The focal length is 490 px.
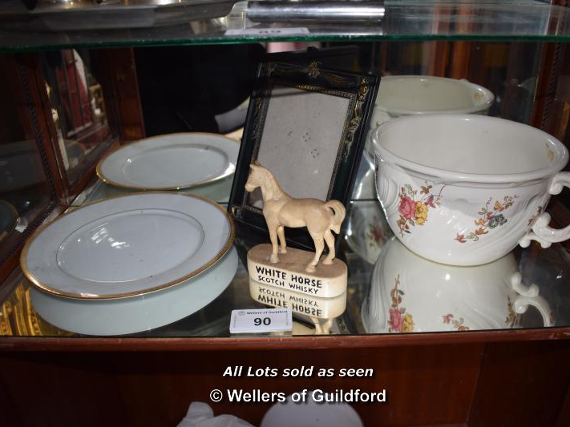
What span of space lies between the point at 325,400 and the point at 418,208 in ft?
1.46

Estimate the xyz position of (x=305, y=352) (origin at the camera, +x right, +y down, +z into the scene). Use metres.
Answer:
(0.03, 0.23, 0.82)

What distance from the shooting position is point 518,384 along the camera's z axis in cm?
68

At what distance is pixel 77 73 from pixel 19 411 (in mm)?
435

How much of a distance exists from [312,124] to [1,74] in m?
0.35

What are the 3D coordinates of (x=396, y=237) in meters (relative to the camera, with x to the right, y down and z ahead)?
(0.13, 0.03, 0.57)

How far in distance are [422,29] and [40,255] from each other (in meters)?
0.43

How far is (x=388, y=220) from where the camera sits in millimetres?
525

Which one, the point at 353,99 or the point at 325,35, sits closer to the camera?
the point at 325,35

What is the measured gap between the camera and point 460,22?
428mm

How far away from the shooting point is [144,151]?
76cm

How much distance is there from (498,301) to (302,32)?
327 millimetres

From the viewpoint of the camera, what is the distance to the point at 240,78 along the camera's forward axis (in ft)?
2.66

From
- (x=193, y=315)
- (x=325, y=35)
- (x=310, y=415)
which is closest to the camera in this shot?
(x=325, y=35)

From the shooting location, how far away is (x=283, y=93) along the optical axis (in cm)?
56

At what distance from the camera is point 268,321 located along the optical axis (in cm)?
48

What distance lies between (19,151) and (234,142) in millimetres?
298

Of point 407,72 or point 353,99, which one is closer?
point 353,99

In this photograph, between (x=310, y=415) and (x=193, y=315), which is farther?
(x=310, y=415)

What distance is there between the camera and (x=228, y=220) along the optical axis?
1.81ft

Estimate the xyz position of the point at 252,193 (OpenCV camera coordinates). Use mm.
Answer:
(-39, -24, 579)

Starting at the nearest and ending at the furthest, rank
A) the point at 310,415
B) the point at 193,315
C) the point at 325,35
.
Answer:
1. the point at 325,35
2. the point at 193,315
3. the point at 310,415

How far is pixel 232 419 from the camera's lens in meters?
0.81
